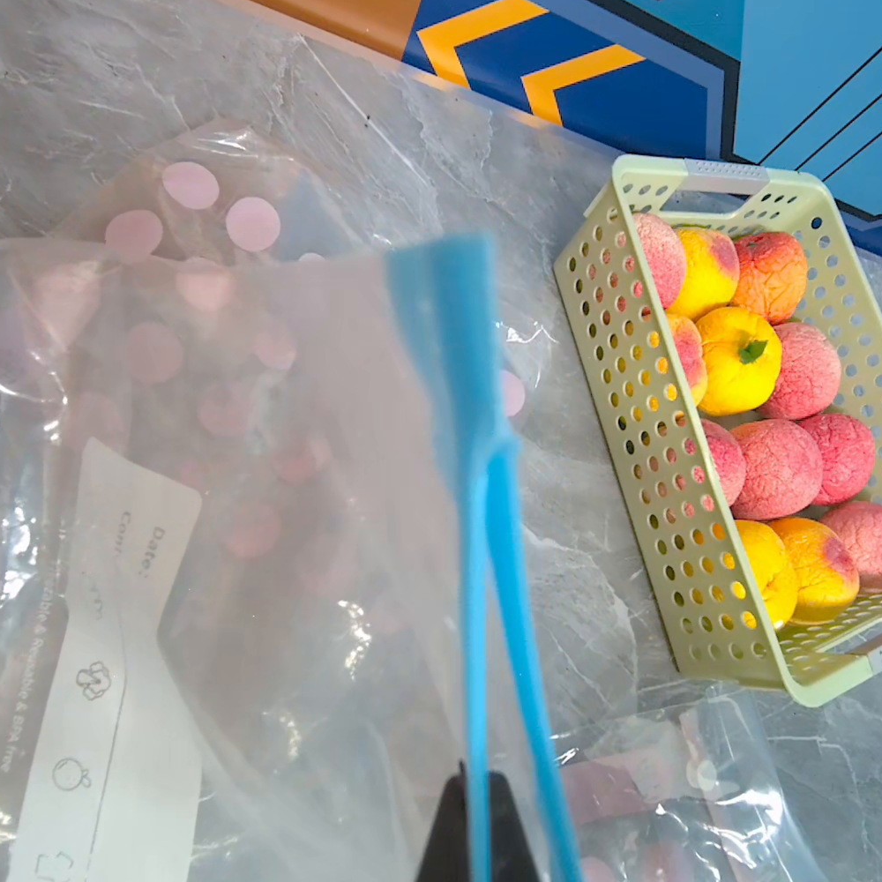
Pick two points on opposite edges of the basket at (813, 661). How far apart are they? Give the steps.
Real size: about 29.9 cm
Edges: (649, 158), (857, 683)
Apparent size = sqrt((857 - 649)^2 + (683 - 158)^2) = 565 px
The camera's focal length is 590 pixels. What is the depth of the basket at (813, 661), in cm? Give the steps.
Distance = focal length * real size / apparent size = 590 * 29.9 / 565 = 31.2 cm
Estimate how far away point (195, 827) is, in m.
0.240
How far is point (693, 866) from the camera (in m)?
0.329
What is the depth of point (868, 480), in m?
0.415
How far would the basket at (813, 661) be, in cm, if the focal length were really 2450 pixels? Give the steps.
Distance = focal length * real size / apparent size = 2450 * 29.9 / 565 = 129.7 cm
